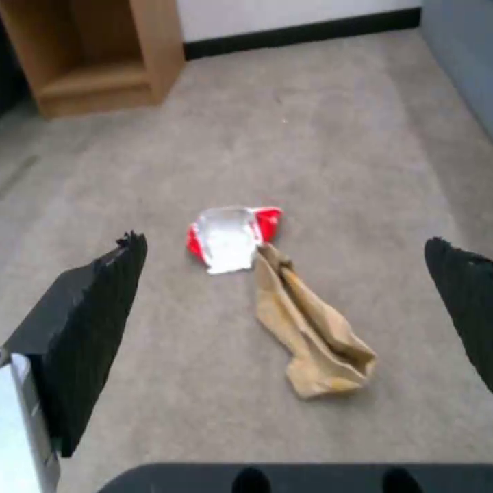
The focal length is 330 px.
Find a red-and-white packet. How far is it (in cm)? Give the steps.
Position in the image: (231, 237)
Edge pixels: (186, 240), (272, 240)
Apparent span = 272 - 186 = 86 px
True span ~ 14.0 cm
Distance from the camera = focal length * true span / apparent span = 330 * 14.0 / 86 = 53.7 cm
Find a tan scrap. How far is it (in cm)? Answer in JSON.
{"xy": [309, 329], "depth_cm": 38.7}
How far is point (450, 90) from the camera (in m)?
0.799
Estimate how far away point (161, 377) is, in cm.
41.8
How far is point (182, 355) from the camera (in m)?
0.434
